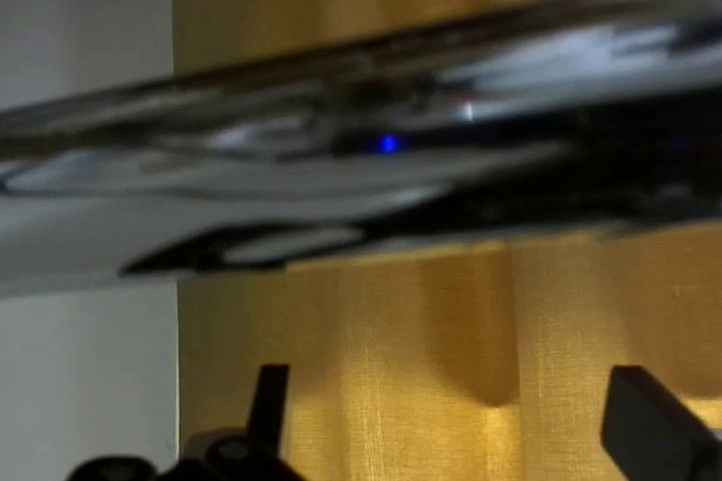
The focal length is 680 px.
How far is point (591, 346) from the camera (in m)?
0.76
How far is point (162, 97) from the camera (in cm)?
8.3
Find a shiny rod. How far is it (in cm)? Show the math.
Position in the image: (280, 162)
Endpoints: (306, 54), (327, 255)
Apparent size = sqrt((327 - 306)**2 + (255 - 54)**2) = 202 px
Actual size ~ 2.3 cm
Depth = focal length * actual size / apparent size = 680 * 2.3 / 202 = 7.7 cm
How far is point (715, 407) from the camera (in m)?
0.80
